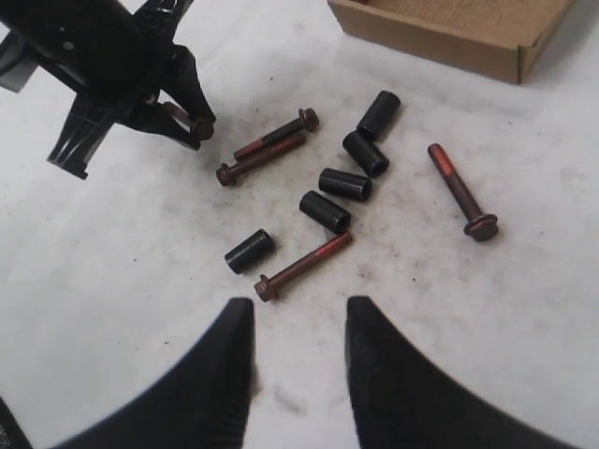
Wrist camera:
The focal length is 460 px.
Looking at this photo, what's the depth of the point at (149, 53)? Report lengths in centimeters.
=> ~29.8cm
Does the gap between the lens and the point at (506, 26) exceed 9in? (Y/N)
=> Y
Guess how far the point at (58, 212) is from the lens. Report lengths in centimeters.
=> ~43.5cm
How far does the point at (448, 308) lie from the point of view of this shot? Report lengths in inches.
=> ~10.9in
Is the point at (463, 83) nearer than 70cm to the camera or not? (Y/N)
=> Y
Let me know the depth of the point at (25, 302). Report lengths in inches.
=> ~16.1in
